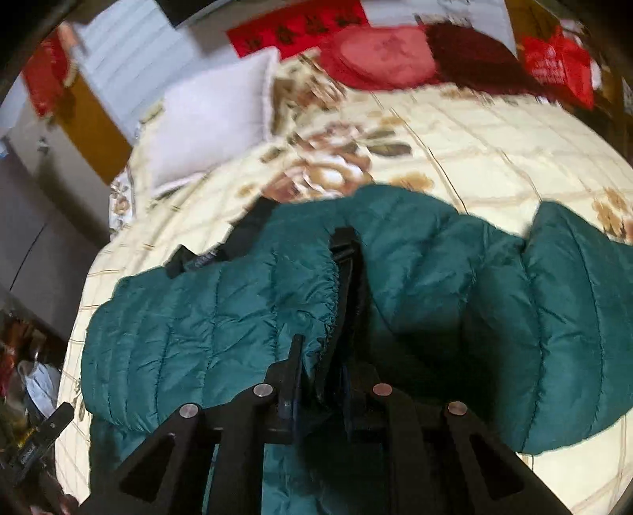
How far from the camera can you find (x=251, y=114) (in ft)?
1.590

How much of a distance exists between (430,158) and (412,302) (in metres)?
0.226

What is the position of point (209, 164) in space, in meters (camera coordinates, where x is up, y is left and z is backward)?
(0.295, 0.274, -0.521)

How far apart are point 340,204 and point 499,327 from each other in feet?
0.530

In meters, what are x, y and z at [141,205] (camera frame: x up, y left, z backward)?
(0.271, 0.633, -0.670)

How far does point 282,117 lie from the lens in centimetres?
58.2

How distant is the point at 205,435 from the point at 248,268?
133mm

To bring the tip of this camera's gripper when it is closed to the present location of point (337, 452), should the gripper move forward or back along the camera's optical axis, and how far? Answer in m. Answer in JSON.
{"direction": "back", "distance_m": 0.021}

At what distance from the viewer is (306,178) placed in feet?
1.056

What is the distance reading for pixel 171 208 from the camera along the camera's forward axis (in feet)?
1.499

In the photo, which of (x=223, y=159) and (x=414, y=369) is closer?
(x=414, y=369)

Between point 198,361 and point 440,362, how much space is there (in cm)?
15.6

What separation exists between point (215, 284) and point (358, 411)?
0.488ft

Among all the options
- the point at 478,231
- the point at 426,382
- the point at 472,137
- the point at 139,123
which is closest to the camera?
the point at 426,382

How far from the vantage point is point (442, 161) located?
247 mm

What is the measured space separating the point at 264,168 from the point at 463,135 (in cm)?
33.3

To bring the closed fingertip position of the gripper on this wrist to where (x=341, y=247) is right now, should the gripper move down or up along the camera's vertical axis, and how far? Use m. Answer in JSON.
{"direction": "up", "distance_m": 0.057}

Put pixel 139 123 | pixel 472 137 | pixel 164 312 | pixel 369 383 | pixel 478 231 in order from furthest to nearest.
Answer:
pixel 139 123 → pixel 472 137 → pixel 164 312 → pixel 478 231 → pixel 369 383

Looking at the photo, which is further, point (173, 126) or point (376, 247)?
point (173, 126)

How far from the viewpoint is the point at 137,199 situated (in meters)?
0.666

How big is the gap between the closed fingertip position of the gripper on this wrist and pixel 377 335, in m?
0.033

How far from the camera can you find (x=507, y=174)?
201 millimetres

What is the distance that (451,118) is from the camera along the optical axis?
0.305 meters

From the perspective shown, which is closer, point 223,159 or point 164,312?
point 164,312

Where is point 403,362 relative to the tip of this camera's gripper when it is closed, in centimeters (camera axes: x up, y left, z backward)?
(-0.7, -4.5, 0.8)

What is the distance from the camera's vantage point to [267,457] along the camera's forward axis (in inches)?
4.77

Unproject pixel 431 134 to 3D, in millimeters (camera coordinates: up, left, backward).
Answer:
(218, -168, -289)
